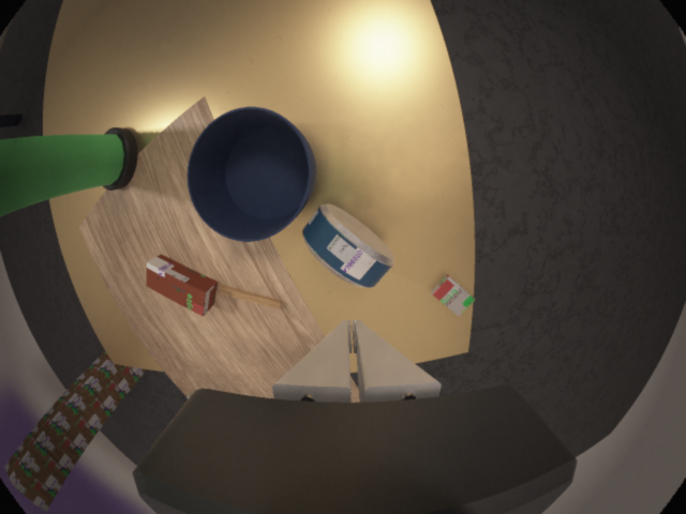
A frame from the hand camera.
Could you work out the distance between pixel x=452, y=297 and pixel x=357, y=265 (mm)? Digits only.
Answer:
158
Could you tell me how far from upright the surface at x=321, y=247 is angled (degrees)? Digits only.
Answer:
58
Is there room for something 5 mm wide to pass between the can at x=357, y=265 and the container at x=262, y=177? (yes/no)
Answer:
Yes
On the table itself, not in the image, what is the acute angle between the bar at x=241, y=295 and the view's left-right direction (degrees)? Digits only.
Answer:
13
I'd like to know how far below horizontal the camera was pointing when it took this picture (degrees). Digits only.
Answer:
70
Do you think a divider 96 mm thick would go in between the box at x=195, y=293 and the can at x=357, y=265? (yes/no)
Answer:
Yes
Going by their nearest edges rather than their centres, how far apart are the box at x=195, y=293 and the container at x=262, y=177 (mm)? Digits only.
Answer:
95
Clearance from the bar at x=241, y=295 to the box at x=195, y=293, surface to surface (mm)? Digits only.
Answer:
5
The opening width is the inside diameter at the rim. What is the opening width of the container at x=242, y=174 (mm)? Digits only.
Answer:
112
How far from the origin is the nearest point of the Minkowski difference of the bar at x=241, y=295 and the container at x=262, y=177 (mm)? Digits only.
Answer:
92
